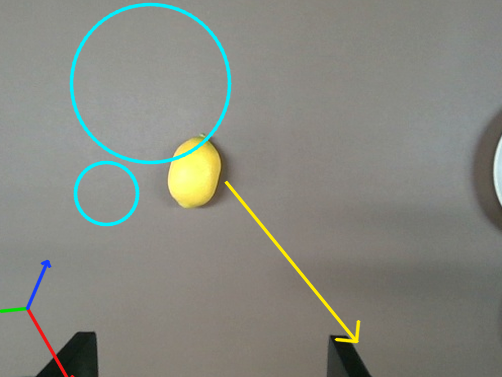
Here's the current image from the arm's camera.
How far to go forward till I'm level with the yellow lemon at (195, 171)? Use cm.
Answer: Approx. 31.1 centimetres.
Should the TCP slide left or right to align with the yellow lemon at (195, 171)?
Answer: Left.
